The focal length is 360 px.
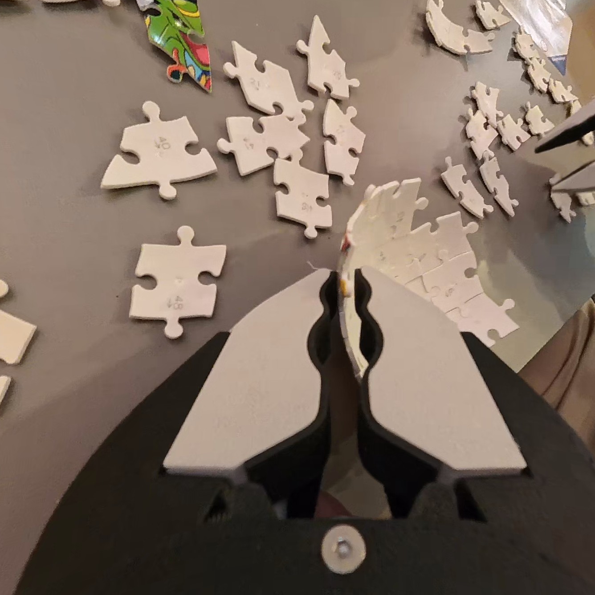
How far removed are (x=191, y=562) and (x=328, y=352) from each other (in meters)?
0.066

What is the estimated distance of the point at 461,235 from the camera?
0.574 ft

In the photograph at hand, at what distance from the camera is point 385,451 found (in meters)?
0.067

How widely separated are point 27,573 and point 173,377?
0.123ft

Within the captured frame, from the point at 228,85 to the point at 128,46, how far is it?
0.122 feet

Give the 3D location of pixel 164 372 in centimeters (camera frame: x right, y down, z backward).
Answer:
(-4.3, 2.6, -12.9)

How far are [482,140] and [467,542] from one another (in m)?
0.260

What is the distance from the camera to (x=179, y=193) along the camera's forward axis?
0.144 metres

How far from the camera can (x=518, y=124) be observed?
0.263 m

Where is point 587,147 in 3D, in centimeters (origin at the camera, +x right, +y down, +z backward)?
(28.7, -14.8, -31.7)

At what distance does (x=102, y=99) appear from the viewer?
139 mm

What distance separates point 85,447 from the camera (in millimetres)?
116

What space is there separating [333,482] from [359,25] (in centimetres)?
24.2

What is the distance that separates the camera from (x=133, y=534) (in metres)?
0.058

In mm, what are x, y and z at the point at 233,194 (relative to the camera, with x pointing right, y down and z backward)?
(-24, -42, -152)

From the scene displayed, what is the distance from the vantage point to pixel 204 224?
0.145 m

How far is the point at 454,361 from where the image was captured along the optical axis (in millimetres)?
80
